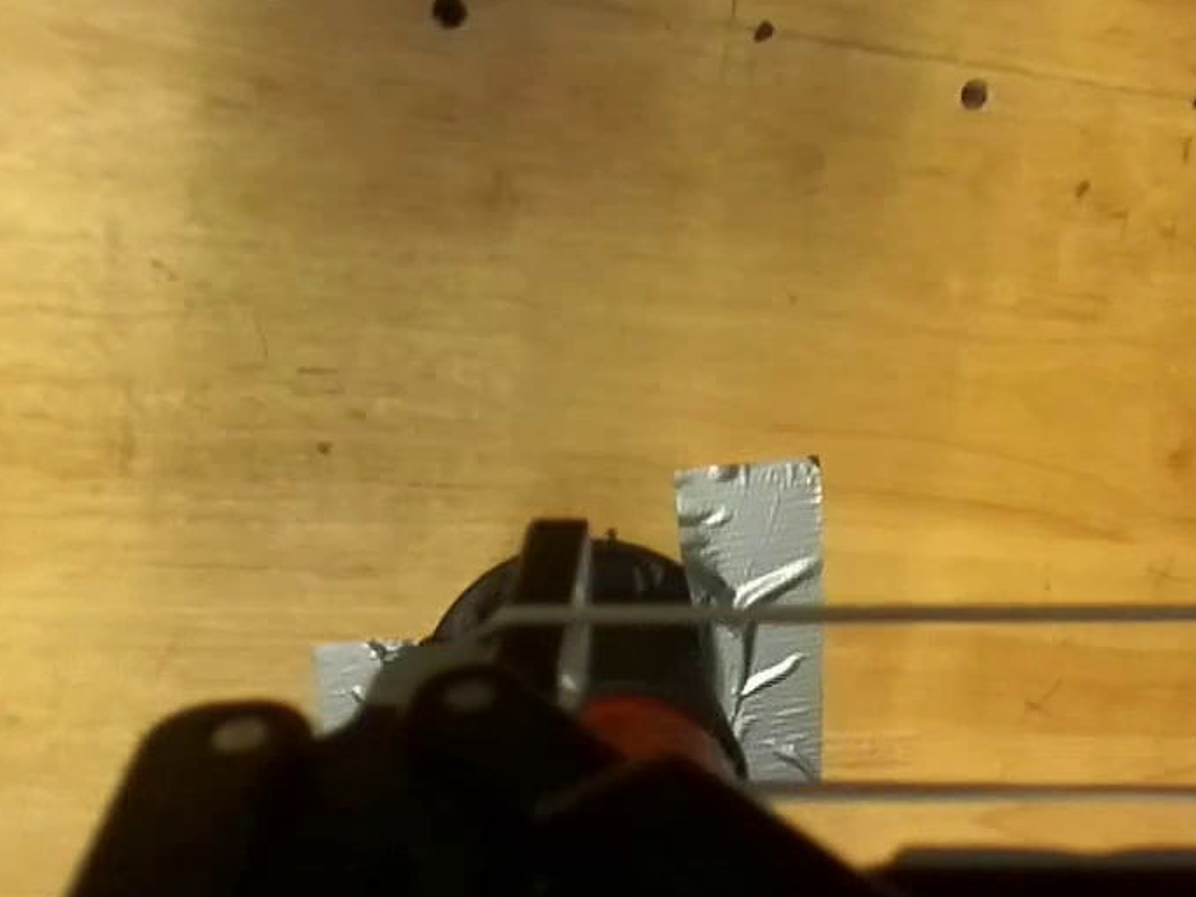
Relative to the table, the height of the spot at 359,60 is 0mm.
